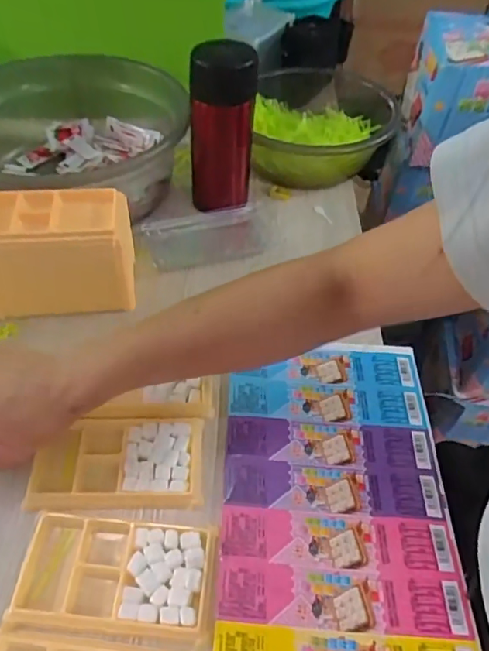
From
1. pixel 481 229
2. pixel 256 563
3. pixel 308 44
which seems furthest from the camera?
pixel 308 44

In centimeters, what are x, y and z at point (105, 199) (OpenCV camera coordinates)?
(-13.5, -12.1, 47.9)

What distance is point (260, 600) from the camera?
12.76 inches

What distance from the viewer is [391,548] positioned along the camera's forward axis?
0.357 metres

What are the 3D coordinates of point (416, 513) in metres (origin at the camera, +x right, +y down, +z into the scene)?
(0.132, 0.145, 0.377)

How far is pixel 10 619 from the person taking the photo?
1.007ft

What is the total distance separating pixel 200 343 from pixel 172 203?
1.051ft

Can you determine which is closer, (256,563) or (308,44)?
(256,563)

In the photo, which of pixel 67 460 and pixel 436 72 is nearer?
pixel 67 460

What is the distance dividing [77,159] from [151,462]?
468 millimetres

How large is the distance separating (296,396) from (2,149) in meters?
0.615

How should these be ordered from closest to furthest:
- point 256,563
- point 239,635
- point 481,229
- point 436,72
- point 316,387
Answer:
point 481,229, point 239,635, point 256,563, point 316,387, point 436,72

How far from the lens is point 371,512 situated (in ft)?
1.231

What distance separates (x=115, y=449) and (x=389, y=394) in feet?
0.806

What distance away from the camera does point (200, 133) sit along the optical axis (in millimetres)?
559

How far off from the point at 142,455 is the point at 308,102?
685mm

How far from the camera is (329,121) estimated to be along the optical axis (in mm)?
712

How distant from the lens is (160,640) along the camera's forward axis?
0.306 meters

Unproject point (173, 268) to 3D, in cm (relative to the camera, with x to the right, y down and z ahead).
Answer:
(-7.8, -6.1, 54.2)

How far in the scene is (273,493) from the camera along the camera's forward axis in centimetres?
37.9

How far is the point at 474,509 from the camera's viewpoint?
0.437 meters

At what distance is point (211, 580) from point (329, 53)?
865 millimetres

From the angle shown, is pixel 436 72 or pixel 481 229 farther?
pixel 436 72
